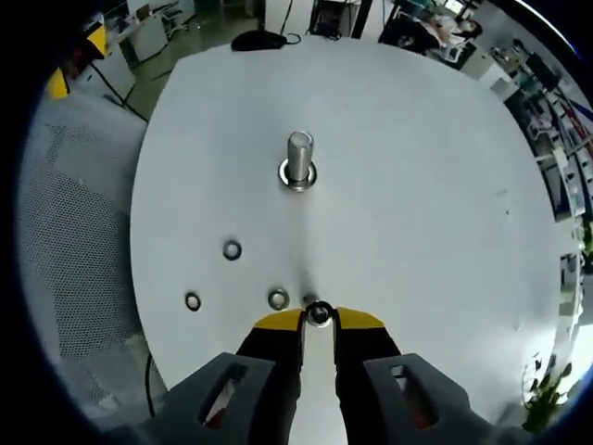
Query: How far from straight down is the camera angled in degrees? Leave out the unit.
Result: 14
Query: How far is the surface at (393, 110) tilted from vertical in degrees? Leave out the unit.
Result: 90
